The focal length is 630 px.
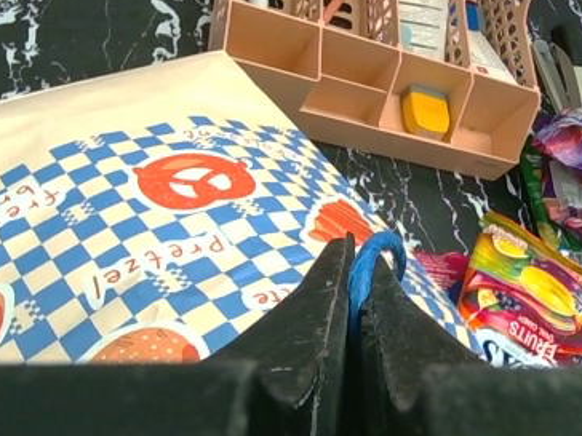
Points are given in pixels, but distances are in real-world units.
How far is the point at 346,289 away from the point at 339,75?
0.51 m

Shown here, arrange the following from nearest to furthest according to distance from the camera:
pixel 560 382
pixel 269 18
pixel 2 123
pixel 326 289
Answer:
pixel 560 382 < pixel 326 289 < pixel 2 123 < pixel 269 18

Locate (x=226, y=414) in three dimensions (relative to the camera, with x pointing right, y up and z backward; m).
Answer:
(-0.003, -0.010, -0.035)

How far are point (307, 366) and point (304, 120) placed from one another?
50.8cm

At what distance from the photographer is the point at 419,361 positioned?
0.08 meters

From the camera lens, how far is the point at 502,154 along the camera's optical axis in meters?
0.65

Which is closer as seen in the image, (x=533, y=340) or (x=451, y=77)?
(x=533, y=340)

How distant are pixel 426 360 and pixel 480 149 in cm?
62.7

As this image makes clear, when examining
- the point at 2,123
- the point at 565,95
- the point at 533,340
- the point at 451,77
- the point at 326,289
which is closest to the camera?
the point at 326,289

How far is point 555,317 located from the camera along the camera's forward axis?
484 mm

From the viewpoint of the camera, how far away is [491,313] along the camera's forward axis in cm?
46.7

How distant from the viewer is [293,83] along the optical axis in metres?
0.53

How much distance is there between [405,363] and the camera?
7.7 centimetres

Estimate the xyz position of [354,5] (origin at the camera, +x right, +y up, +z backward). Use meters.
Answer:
(0.071, 0.240, -0.689)

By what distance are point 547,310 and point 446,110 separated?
0.745ft

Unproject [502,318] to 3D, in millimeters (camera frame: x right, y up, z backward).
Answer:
(162, -77, -469)

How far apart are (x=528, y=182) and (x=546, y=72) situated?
18.5 cm

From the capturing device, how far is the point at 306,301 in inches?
4.08

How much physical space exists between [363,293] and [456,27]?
60.7 cm

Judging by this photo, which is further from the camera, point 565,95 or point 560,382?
point 565,95

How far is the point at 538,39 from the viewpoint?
79.1 centimetres

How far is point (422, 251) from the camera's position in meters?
0.56

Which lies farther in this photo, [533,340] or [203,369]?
[533,340]
